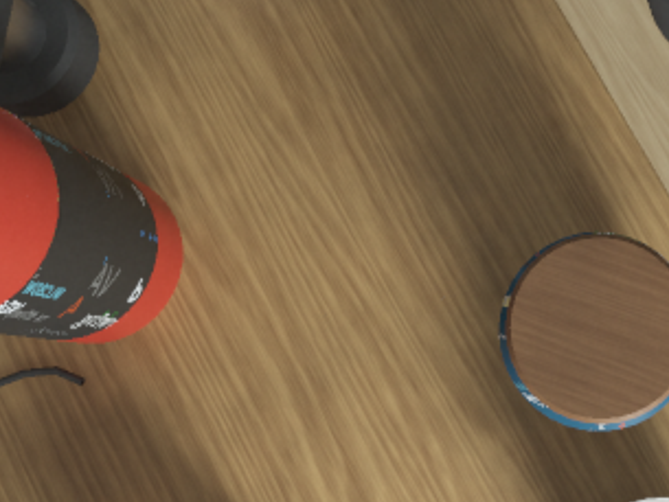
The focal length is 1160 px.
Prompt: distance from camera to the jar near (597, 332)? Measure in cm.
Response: 43.9 cm.

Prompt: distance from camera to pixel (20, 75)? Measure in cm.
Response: 60.4 cm.

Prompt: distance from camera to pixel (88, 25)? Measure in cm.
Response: 62.2 cm.

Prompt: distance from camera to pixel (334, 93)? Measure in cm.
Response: 61.1 cm.

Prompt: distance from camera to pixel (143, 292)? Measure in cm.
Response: 57.5 cm.

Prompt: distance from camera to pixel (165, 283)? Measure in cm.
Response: 59.7 cm.

